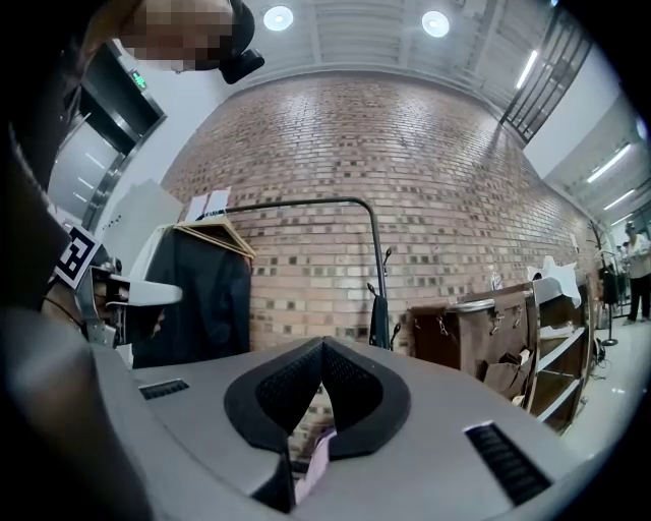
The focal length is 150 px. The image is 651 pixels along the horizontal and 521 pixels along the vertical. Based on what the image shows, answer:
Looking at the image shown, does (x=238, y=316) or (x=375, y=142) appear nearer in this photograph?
(x=238, y=316)

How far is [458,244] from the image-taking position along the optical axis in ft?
2.623

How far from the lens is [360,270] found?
0.807m

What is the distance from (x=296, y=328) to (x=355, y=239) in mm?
576

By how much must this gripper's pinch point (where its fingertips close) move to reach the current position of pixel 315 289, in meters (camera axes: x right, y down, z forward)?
(-0.046, 0.102, 0.691)

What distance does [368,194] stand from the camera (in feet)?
3.079

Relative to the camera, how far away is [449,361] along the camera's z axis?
0.367 meters

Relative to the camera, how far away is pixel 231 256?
0.741 metres

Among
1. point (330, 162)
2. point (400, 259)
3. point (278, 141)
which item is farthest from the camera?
point (278, 141)

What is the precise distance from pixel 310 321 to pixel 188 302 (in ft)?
1.866

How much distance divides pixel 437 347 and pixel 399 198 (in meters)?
0.863

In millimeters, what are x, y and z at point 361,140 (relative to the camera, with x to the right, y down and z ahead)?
(306, -1020, 1111)

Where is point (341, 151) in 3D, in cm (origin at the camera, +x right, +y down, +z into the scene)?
(12.3, -87.3, 108.3)

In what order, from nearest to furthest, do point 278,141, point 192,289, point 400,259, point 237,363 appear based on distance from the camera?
point 237,363 < point 192,289 < point 400,259 < point 278,141

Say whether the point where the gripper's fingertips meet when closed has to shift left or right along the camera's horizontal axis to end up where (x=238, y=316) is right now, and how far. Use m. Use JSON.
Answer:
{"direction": "left", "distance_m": 0.421}

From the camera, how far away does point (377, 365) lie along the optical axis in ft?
0.234

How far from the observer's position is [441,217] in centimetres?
85.9

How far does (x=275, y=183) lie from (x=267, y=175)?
5.26 inches

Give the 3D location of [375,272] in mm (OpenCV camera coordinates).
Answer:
(266, 66, 797)

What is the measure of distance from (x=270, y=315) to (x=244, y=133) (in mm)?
1911

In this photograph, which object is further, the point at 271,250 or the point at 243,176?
the point at 243,176

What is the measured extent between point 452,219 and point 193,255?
1486mm

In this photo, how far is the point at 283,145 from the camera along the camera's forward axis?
1.172 metres

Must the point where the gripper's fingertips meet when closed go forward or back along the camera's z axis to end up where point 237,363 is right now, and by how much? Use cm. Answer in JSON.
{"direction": "back", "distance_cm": 4.2}

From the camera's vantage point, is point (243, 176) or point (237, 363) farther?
point (243, 176)

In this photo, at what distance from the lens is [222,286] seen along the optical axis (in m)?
0.658

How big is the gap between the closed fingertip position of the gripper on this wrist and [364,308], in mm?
703
